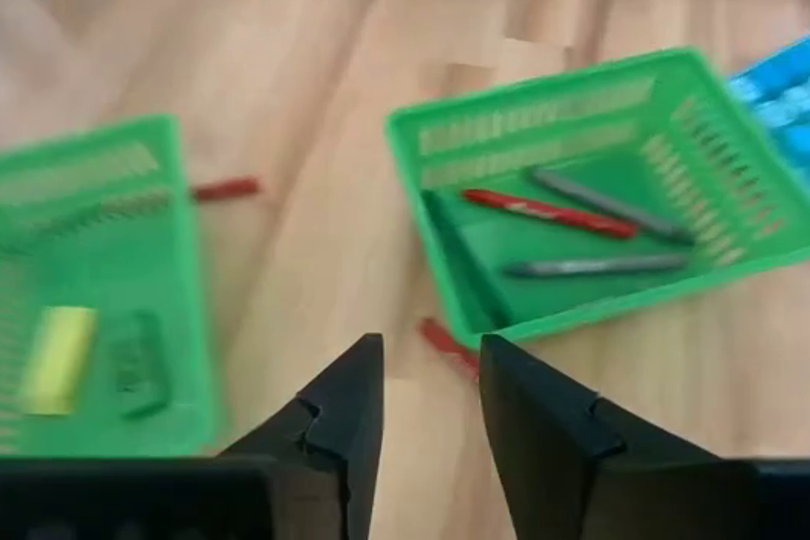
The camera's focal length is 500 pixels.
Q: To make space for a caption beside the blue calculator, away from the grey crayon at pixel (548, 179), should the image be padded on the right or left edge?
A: right
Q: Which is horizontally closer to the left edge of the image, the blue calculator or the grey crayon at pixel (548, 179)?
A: the grey crayon
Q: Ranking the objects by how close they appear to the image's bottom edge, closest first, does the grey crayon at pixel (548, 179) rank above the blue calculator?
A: yes
